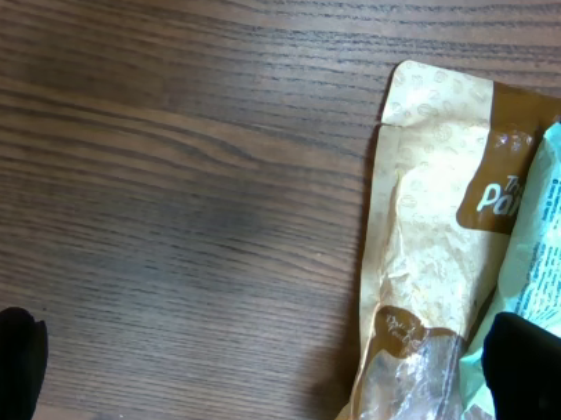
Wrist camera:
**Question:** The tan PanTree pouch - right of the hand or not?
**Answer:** yes

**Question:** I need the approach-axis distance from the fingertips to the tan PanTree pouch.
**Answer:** 107 millimetres

